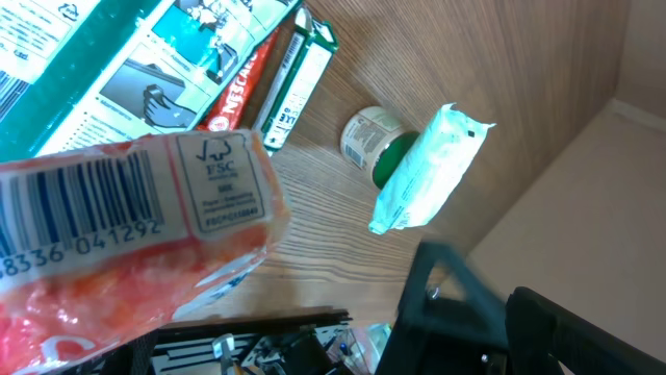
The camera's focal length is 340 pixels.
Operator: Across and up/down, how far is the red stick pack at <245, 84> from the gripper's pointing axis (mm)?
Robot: 64 millimeters left, 32 millimeters up
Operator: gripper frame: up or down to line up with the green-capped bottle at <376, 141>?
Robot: down
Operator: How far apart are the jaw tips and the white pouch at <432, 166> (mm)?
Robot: 203 millimeters
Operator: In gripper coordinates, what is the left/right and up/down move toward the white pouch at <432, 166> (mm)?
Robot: 80 millimeters right, 32 millimeters down
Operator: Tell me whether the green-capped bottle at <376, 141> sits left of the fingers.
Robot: nope
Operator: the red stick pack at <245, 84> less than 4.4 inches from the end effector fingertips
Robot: nope
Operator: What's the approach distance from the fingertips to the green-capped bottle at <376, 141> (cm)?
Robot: 23.3 centimeters
